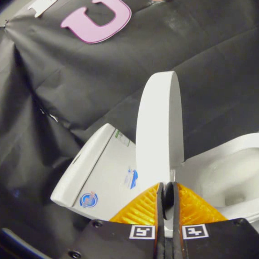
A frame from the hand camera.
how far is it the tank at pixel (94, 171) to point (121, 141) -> 17.5 centimeters
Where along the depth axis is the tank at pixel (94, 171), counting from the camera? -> 37.0 centimeters
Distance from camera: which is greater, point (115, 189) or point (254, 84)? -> Point (254, 84)
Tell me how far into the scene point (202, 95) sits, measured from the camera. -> 61.4 centimeters
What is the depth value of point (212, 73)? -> 55.8 centimeters
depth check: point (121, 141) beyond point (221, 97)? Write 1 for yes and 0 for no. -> 0
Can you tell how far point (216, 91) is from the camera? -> 59.4 centimeters
